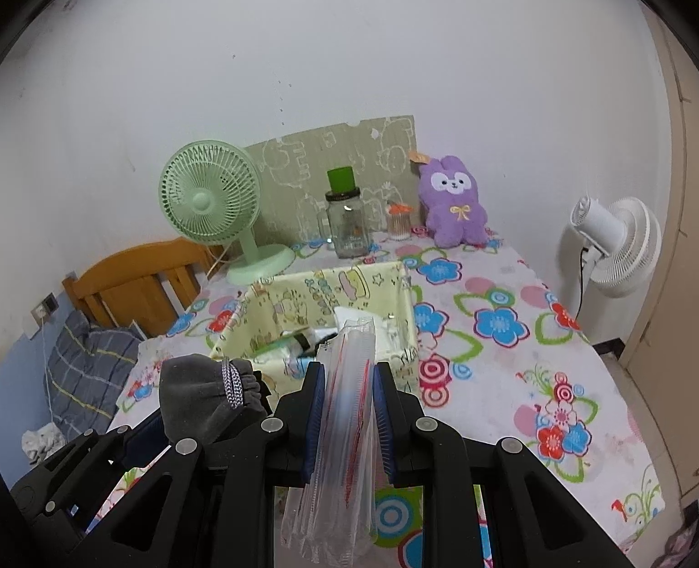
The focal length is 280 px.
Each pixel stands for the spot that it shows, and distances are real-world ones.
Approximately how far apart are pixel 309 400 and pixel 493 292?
15.67 inches

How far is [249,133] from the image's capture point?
0.588 meters

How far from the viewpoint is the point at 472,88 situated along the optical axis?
503 mm

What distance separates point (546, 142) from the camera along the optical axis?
54.1 cm

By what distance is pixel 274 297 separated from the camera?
0.368 metres

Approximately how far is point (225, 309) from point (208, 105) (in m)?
0.520

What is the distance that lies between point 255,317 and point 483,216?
496 millimetres

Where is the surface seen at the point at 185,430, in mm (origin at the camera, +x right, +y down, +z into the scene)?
(-78, 68, 103)

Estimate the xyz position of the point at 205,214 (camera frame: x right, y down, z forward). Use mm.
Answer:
(-265, -132, 459)

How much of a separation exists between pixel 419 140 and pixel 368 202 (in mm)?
202

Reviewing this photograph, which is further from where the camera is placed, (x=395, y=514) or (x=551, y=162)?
(x=551, y=162)

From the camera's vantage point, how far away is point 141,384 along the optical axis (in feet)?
1.164

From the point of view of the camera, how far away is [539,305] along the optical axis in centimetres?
35.3

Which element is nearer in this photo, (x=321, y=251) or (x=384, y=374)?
(x=384, y=374)

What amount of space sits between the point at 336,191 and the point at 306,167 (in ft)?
0.537

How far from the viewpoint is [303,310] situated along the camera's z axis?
37.1 cm

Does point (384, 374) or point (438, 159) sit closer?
point (384, 374)

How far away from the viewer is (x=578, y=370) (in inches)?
9.50

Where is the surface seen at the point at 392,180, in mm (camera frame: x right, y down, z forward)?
(103, -252, 644)

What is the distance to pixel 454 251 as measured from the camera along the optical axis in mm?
545

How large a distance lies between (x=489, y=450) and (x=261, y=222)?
0.732 m

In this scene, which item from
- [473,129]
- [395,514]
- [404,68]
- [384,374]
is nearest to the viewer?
[384,374]

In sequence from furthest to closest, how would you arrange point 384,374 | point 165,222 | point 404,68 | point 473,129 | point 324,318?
1. point 165,222
2. point 473,129
3. point 404,68
4. point 324,318
5. point 384,374
